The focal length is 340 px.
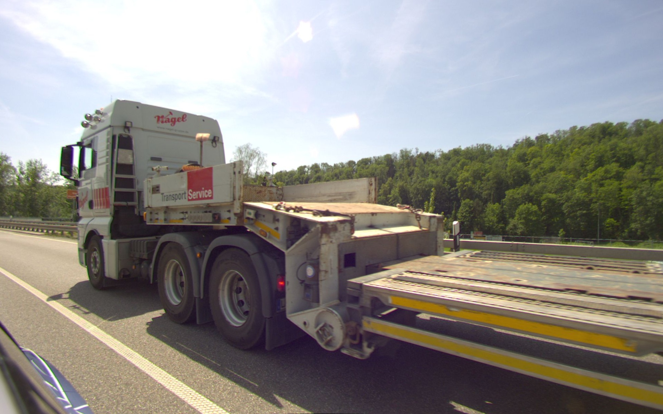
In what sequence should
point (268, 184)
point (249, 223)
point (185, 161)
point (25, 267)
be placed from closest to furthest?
point (268, 184)
point (249, 223)
point (185, 161)
point (25, 267)

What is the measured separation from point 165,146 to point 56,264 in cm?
742

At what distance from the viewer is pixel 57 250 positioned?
45.9 ft

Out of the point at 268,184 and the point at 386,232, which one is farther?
the point at 268,184

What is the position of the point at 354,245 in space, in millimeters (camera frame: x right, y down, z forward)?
(366, 490, 4429)

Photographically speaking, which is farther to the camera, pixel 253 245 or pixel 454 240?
pixel 253 245

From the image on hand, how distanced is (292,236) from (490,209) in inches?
89.2

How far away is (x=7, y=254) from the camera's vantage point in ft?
40.9

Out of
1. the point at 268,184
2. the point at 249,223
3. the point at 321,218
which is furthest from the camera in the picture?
the point at 249,223

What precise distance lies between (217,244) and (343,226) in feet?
13.0

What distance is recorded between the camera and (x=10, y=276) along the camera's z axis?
26.4 feet

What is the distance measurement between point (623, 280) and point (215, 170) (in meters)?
4.97

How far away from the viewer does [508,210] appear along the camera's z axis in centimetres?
367

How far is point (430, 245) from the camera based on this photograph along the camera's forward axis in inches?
94.6

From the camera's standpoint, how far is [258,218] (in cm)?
337

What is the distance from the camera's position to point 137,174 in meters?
5.21

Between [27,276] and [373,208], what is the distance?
9436 mm

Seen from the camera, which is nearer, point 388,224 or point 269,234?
point 388,224

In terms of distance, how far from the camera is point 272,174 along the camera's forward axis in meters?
3.16

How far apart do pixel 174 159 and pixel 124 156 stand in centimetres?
77

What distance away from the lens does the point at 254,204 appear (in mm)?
3436

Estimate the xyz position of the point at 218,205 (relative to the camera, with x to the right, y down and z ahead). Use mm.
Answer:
(-1832, 2, 5838)

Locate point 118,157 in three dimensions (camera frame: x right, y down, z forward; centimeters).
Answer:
(-349, -79, 578)
